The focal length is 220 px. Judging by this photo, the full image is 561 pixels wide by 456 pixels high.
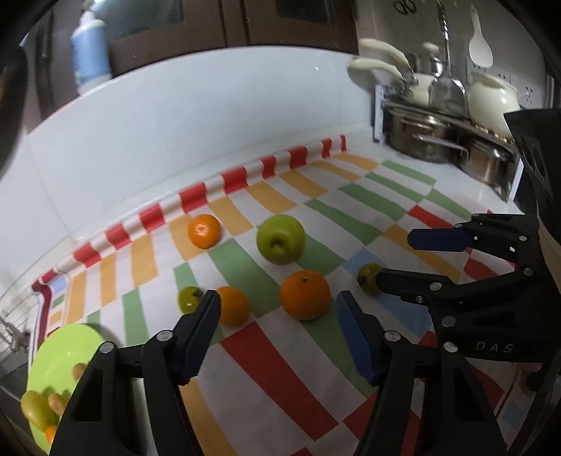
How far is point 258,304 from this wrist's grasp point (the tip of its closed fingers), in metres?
0.066

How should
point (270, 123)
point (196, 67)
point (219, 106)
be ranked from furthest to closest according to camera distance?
point (270, 123), point (219, 106), point (196, 67)

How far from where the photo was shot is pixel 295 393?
0.125 meters

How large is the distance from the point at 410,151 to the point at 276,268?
1.481 ft

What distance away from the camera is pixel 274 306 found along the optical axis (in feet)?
0.608

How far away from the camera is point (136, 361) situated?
0.059 meters

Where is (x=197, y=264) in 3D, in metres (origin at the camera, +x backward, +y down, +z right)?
(-0.237, 0.030, -0.093)

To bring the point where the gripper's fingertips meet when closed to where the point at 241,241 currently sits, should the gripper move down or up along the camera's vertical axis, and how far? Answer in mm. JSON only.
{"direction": "up", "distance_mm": 31}

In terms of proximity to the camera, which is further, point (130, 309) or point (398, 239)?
point (398, 239)

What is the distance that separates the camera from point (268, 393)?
0.417 feet

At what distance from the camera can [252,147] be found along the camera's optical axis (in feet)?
1.178

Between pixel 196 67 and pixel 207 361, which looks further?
pixel 196 67

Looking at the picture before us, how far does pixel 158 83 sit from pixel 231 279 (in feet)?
0.947

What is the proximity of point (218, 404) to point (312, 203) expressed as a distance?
0.269 meters

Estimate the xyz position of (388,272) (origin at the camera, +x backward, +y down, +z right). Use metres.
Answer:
(-0.124, 0.022, 0.070)

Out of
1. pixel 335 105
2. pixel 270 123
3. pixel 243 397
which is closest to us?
pixel 243 397

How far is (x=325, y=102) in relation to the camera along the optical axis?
38.9 cm

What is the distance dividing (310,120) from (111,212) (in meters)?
0.408

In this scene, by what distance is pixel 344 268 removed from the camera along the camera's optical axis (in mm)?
209

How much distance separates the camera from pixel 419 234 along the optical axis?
151 mm

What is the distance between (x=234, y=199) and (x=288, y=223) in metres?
0.163

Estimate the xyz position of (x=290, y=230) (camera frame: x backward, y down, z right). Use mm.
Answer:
(-201, -8, 12)

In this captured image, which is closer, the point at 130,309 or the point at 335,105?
the point at 130,309

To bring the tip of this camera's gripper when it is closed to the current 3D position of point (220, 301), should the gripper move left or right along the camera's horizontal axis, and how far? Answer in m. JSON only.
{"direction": "left", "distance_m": 0.031}

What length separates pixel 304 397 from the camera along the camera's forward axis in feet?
0.400

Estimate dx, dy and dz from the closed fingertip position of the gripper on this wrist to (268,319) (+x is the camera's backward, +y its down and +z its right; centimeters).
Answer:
(-4.6, 3.5, -0.8)

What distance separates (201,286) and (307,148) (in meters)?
0.322
